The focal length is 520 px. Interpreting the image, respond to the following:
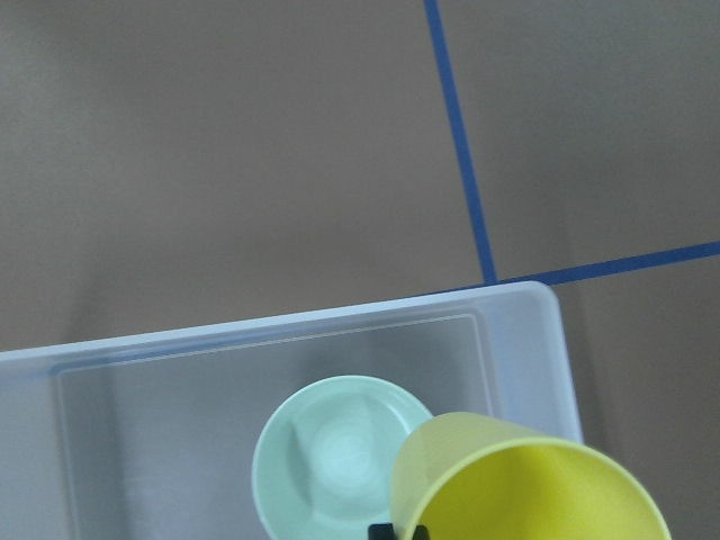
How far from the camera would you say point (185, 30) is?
0.37 meters

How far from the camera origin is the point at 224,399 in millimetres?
352

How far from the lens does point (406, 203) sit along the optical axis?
14.65 inches

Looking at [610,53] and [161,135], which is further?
[610,53]

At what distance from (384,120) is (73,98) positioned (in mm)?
216

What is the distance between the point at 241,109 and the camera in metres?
0.37

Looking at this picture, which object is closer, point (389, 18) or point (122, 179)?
point (122, 179)

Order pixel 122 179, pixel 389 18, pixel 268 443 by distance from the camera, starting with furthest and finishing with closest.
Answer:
pixel 389 18, pixel 122 179, pixel 268 443

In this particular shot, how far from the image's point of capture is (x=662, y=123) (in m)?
0.39

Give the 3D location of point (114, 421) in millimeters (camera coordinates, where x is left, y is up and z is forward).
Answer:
(163, -98, 346)

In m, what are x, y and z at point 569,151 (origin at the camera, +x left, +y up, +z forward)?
(-0.154, 0.090, 0.384)

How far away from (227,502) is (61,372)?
0.14 m

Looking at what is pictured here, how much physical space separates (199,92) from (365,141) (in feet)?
0.40

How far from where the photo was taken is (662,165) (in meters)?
0.39

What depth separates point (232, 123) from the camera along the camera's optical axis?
0.37 metres

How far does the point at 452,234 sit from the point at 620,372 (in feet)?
0.51

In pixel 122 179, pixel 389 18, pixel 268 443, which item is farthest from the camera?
pixel 389 18

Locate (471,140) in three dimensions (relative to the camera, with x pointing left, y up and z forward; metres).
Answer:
(-0.081, 0.096, 0.379)

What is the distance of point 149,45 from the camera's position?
1.204 feet

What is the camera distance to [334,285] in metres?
0.36

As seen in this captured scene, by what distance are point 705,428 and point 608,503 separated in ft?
0.80

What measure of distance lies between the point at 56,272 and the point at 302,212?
0.17 metres

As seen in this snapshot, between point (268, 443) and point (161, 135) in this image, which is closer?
point (268, 443)
